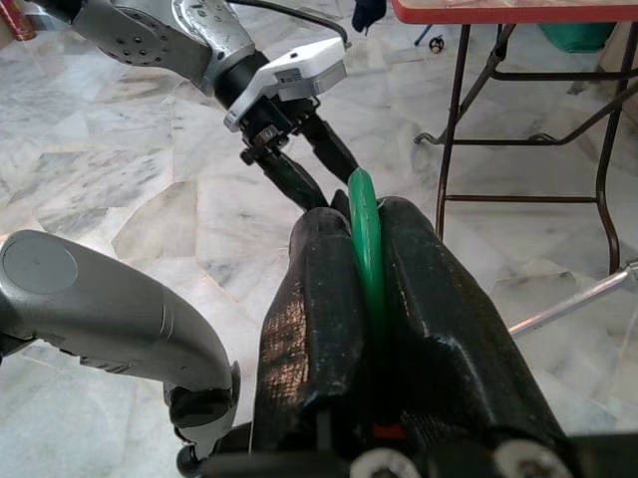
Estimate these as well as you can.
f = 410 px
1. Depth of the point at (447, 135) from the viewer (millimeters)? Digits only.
1070
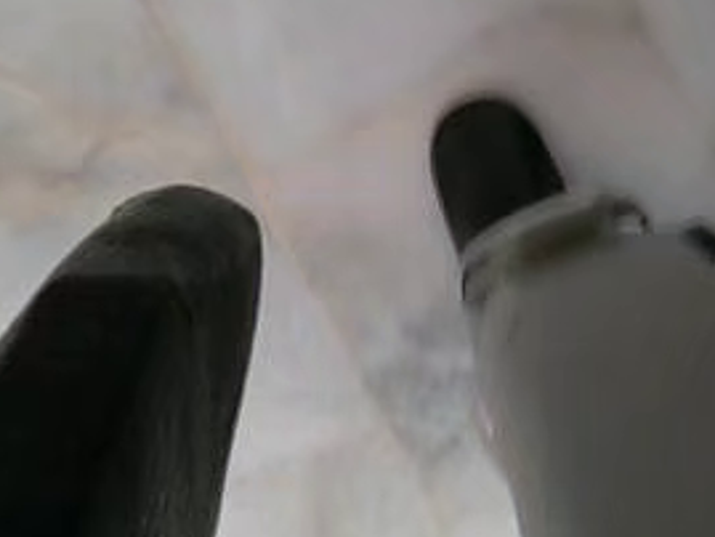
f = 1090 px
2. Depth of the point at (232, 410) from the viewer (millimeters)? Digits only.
96
